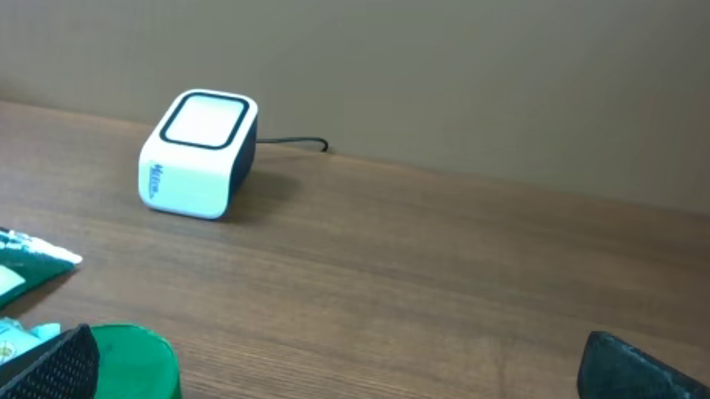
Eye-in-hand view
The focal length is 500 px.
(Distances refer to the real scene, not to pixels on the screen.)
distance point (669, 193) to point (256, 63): 0.521 metres.
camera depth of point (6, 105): 0.652 metres.
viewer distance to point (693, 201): 0.605 metres.
